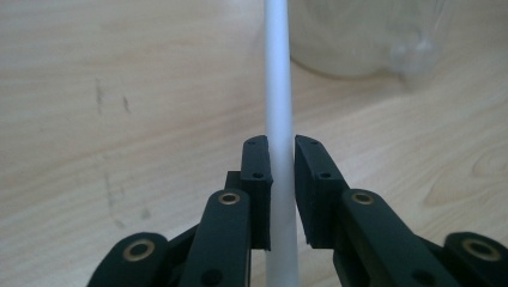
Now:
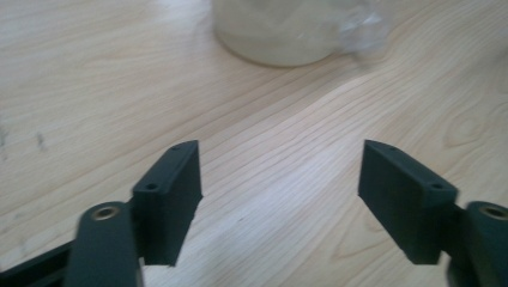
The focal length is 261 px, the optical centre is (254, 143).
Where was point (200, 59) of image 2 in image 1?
[260, 57]
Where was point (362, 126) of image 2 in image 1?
[394, 141]
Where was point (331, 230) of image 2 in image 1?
hidden
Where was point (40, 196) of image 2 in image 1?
[120, 146]
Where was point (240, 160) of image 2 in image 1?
hidden
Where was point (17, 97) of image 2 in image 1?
[110, 65]
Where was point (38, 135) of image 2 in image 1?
[123, 98]
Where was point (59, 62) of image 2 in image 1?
[144, 42]
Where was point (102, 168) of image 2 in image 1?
[168, 133]
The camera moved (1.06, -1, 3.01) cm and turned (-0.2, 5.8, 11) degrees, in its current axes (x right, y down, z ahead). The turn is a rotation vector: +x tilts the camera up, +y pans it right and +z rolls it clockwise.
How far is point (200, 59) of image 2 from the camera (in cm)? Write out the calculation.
In image 1: (260, 57)
Lens distortion: small
Without the rotation = (260, 57) rotated by (0.2, -5.8, -11) degrees = (217, 58)
Parallax in x = 217 - 200 = 17 px
Pixels from centre = 217 - 254 = -37 px
Depth = (focal length · move right - pixels from centre · move ahead) / parallax = (261 · 1.06 - (-37) · 3.01) / 17 = (276.66 - (-111.37)) / 17 = 388.03 / 17 = 22.8 cm
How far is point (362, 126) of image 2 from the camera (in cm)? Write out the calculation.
In image 1: (394, 141)
Lens distortion: small
Without the rotation = (394, 141) rotated by (0.2, -5.8, -11) degrees = (359, 117)
Parallax in y = 117 - 126 = -9 px, too small to triangulate
Depth ≈ 20.5 cm
